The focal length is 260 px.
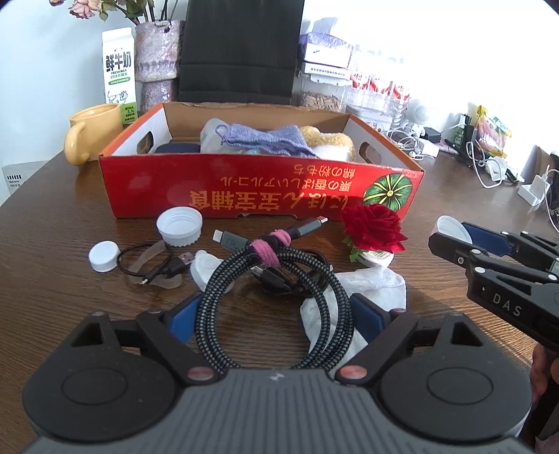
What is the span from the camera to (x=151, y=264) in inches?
7.72

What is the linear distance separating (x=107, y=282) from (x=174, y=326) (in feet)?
0.381

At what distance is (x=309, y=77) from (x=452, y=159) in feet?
1.483

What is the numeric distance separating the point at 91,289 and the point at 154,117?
0.880 feet

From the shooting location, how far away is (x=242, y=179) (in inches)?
8.81

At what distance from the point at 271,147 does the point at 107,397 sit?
243 millimetres

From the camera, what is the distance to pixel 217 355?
10.9 cm

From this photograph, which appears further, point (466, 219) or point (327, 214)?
point (466, 219)

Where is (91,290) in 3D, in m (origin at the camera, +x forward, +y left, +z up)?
(0.166, 0.148, -0.046)

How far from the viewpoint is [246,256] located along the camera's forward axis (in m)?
0.149

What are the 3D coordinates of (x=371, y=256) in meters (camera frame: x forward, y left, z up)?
(0.219, -0.083, -0.020)

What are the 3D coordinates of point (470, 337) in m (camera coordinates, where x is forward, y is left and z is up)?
(0.069, -0.069, -0.038)

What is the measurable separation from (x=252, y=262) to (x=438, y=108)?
79.3 centimetres

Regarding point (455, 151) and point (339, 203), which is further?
point (455, 151)

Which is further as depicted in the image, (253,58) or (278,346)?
(253,58)

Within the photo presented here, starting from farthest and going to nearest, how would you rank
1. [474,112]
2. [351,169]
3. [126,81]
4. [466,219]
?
[474,112] → [126,81] → [466,219] → [351,169]

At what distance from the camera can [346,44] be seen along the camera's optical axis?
1.398ft

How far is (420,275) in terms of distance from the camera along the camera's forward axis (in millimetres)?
224

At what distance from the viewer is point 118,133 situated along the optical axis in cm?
35.4

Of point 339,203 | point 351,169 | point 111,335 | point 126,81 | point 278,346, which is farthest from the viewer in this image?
point 126,81

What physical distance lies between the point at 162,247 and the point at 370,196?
20.5cm

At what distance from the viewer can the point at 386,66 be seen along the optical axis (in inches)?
21.05

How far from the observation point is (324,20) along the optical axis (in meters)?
0.432
